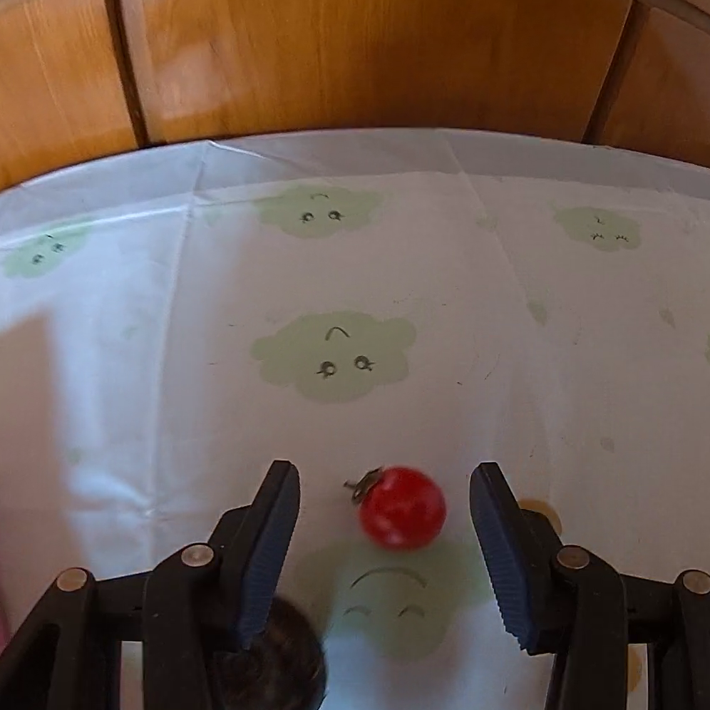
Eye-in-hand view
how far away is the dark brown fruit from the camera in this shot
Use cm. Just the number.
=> 9.2
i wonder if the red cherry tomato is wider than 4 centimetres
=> Nope.
